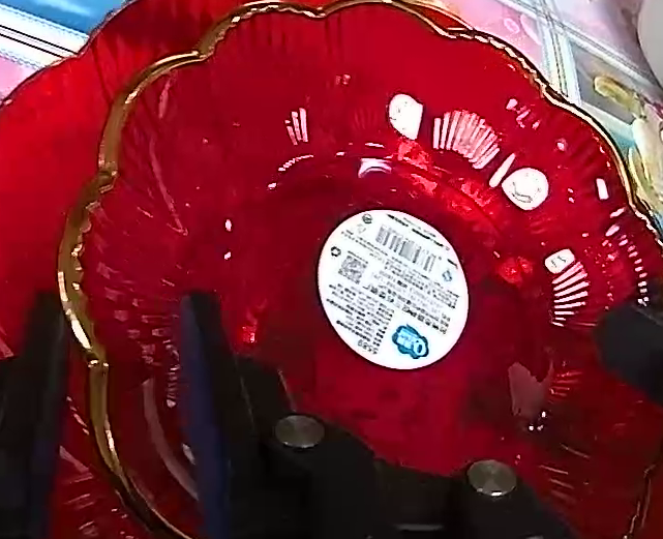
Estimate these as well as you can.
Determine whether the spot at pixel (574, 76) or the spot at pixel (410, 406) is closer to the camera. spot at pixel (410, 406)
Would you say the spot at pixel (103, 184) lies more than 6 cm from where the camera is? yep
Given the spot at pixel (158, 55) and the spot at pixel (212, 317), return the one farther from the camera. spot at pixel (158, 55)
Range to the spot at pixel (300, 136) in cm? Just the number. 17.5
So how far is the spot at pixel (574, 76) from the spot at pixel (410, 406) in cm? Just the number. 22.6
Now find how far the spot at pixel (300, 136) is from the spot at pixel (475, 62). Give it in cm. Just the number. 6.2
